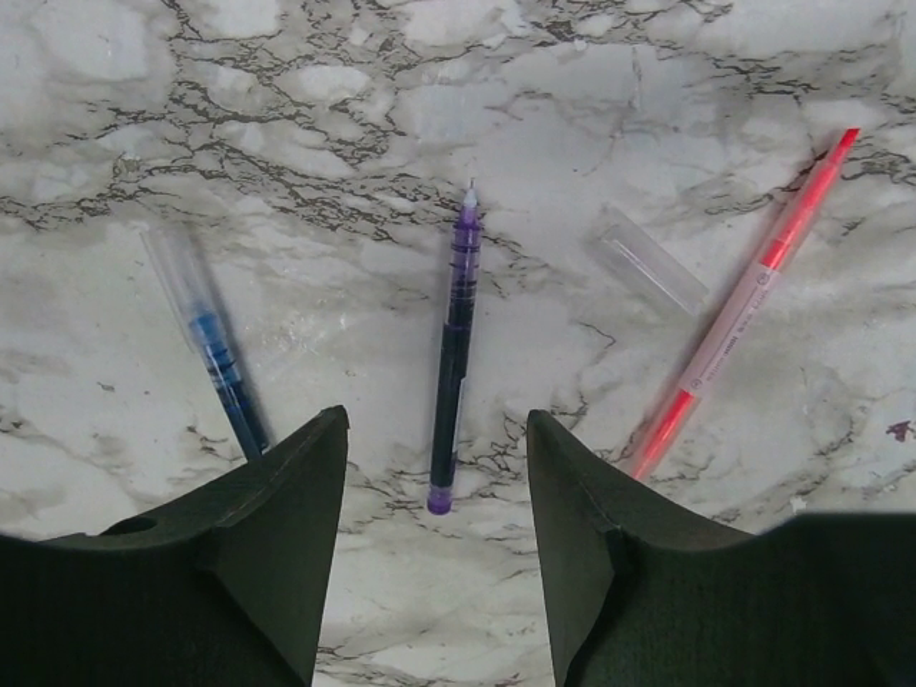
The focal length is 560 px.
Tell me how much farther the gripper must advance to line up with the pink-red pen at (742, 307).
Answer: 4.6 centimeters
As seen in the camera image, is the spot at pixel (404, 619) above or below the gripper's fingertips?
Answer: below
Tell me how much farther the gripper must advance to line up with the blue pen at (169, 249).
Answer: 6.2 centimeters
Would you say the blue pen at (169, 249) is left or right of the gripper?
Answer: left
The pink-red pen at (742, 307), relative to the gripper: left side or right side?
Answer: right
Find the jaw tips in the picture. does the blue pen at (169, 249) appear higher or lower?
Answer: higher
